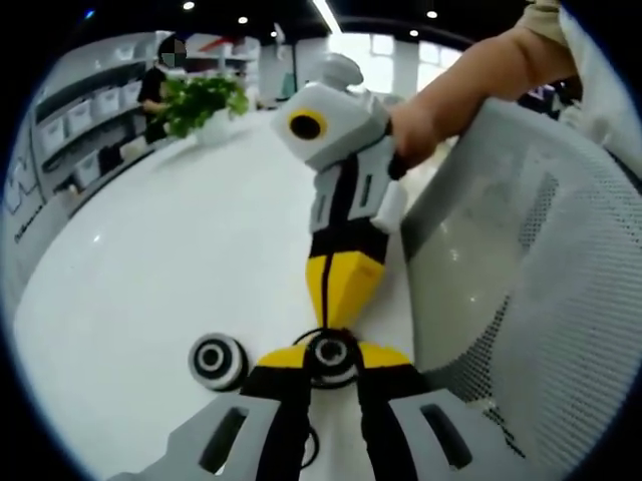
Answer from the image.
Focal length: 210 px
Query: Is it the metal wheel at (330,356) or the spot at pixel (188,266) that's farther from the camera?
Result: The spot at pixel (188,266)
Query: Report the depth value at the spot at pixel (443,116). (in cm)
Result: 17cm
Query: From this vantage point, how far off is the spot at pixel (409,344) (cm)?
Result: 14cm
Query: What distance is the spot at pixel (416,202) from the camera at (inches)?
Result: 10in
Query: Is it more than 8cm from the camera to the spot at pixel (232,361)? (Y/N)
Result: Y
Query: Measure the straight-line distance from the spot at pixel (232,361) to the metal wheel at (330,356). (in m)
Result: 0.06m
